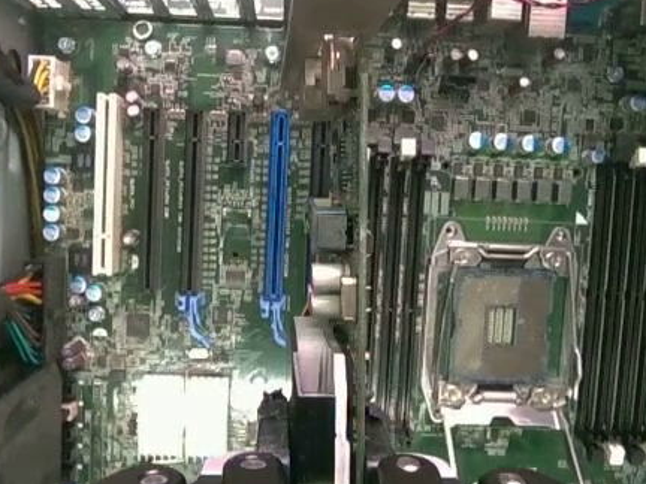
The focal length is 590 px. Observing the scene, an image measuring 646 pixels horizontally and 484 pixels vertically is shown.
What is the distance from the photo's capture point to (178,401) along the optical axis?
0.293 meters

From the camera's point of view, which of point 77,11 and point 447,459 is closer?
point 77,11

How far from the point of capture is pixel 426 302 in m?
0.301

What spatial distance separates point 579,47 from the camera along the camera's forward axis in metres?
0.297

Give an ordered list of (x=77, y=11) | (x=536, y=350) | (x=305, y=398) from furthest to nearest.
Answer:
(x=536, y=350), (x=77, y=11), (x=305, y=398)

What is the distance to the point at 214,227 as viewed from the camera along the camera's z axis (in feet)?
0.954

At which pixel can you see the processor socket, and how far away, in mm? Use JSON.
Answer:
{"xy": [494, 320], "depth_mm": 304}

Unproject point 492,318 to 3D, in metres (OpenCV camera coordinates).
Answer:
(0.086, 0.039, 0.304)

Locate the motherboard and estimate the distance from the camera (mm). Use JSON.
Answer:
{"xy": [533, 63], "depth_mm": 295}

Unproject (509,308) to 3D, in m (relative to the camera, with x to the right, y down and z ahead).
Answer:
(0.094, 0.034, 0.304)

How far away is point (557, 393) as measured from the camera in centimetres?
30.8

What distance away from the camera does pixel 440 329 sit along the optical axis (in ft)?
0.986

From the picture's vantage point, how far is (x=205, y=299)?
0.962 feet

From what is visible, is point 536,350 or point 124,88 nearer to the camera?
point 124,88

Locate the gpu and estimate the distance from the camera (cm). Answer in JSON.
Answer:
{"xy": [325, 466], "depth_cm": 11.9}

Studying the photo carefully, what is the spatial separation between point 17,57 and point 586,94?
277 mm

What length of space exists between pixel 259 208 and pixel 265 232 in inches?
0.48

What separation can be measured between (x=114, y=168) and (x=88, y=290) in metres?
0.061

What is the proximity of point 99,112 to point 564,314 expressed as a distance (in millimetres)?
250

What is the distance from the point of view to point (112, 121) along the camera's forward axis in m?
0.271
